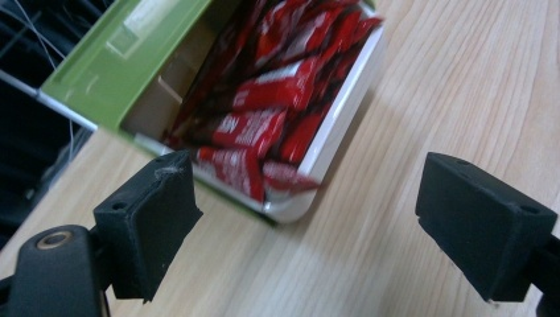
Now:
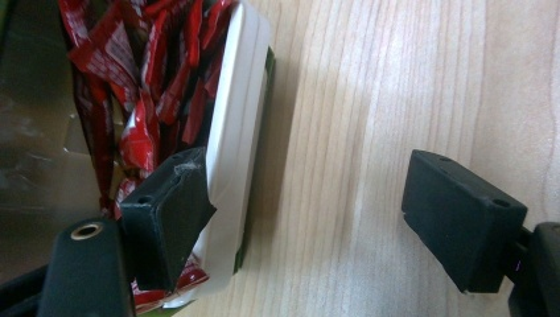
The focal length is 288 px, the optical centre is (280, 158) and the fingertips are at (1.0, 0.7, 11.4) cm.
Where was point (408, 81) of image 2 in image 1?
[464, 124]
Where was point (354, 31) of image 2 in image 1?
[429, 80]
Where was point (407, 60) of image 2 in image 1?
[466, 110]
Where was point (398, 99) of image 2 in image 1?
[453, 134]
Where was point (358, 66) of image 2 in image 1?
[426, 104]
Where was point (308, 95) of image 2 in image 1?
[378, 114]
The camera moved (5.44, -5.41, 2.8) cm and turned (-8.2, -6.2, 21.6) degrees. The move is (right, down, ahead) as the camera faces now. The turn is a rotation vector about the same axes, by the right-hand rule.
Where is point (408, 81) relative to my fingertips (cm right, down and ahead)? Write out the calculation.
Same point in image 1: (464, 124)
Lens distortion: small
Without the rotation = (464, 124) rotated by (8.2, 6.2, -21.6) degrees = (483, -3)
Parallax in y = -3 - 81 = -84 px
Pixels from centre = -3 - 158 = -161 px
Depth = (focal length * move down - pixels from centre * move ahead) / parallax = (288 * (-5.41) - (-161) * 2.8) / (-84) = (-1558.08 - (-450.8)) / (-84) = -1107.28 / (-84) = 13.2 cm
Right of the camera = (x - centre x) * depth / focal length = (408 - 280) * 13.2 / 288 = 5.9 cm
Down from the camera = (y - centre y) * depth / focal length = (81 - 158) * 13.2 / 288 = -3.5 cm
From the fingertips = (right, down, depth) - fingertips = (5.9, -3.5, 13.2) - (1.0, 0.7, 11.4) = (4.9, -4.2, 1.8) cm
Would closing now pinch that exact spot? no
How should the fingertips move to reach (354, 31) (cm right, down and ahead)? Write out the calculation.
Same point in image 1: (429, 80)
Lens distortion: small
Without the rotation = (429, 80) rotated by (8.2, 6.2, -21.6) degrees = (428, -35)
Parallax in x = 428 - 354 = 74 px
Pixels from centre = 428 - 280 = 148 px
Depth = (focal length * move right - pixels from centre * move ahead) / parallax = (288 * 5.44 - 148 * 2.8) / 74 = (1566.72 - 414.4) / 74 = 1152.32 / 74 = 15.6 cm
Right of the camera = (x - centre x) * depth / focal length = (354 - 280) * 15.6 / 288 = 4.0 cm
Down from the camera = (y - centre y) * depth / focal length = (31 - 158) * 15.6 / 288 = -6.9 cm
From the fingertips = (right, down, depth) - fingertips = (4.0, -6.9, 15.6) - (1.0, 0.7, 11.4) = (3.0, -7.6, 4.2) cm
Would closing now pinch that exact spot? no
